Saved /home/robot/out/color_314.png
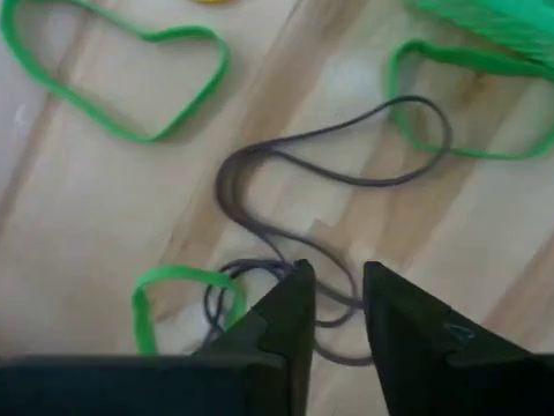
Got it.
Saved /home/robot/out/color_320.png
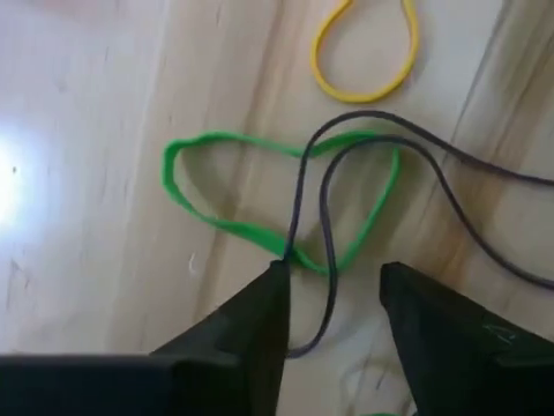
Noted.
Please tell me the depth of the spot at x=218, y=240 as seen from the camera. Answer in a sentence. The spot at x=218, y=240 appears at a camera distance of 4.5 in.
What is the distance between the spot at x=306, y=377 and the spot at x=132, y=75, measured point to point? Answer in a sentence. Measured point to point, the spot at x=306, y=377 and the spot at x=132, y=75 are 4.1 in apart.
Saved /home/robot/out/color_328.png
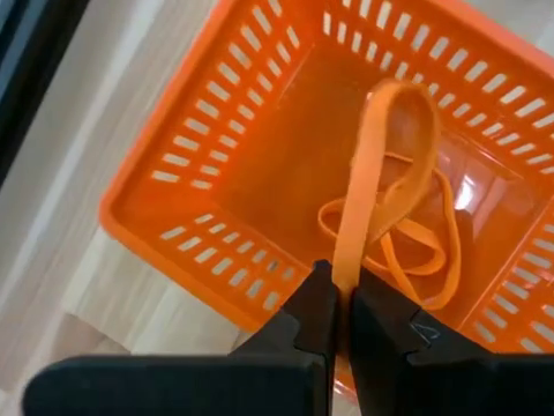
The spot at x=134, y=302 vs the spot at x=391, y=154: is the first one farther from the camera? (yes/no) Yes
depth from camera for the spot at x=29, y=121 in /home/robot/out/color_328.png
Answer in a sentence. Measured from the camera, the spot at x=29, y=121 in /home/robot/out/color_328.png is 7.3 in away.
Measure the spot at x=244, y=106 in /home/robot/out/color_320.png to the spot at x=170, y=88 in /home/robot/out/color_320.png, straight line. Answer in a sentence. A straight line from the spot at x=244, y=106 in /home/robot/out/color_320.png to the spot at x=170, y=88 in /home/robot/out/color_320.png would be 0.9 in long.
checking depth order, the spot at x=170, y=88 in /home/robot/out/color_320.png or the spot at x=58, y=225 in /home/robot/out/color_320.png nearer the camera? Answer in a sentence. The spot at x=170, y=88 in /home/robot/out/color_320.png and the spot at x=58, y=225 in /home/robot/out/color_320.png differ in depth, and the closer of them is the spot at x=170, y=88 in /home/robot/out/color_320.png.
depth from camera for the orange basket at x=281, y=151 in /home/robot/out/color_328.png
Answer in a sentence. From where the picture was taken, the orange basket at x=281, y=151 in /home/robot/out/color_328.png is about 6.5 in away.
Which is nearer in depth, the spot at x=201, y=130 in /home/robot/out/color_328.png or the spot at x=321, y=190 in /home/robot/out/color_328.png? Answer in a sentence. Out of the spot at x=201, y=130 in /home/robot/out/color_328.png and the spot at x=321, y=190 in /home/robot/out/color_328.png, closest to the camera is the spot at x=201, y=130 in /home/robot/out/color_328.png.
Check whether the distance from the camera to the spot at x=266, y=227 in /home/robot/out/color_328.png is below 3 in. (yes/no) No
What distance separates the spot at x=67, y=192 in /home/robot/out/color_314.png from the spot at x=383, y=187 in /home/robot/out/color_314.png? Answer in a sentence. From the spot at x=67, y=192 in /home/robot/out/color_314.png to the spot at x=383, y=187 in /home/robot/out/color_314.png it is 4.5 in.
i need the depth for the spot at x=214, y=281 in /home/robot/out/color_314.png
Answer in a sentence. Relative to the camera, the spot at x=214, y=281 in /home/robot/out/color_314.png sits at a depth of 5.8 in.
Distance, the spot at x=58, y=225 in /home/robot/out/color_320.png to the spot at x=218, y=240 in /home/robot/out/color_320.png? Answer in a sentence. The segment joining the spot at x=58, y=225 in /home/robot/out/color_320.png and the spot at x=218, y=240 in /home/robot/out/color_320.png has a length of 2.3 in.
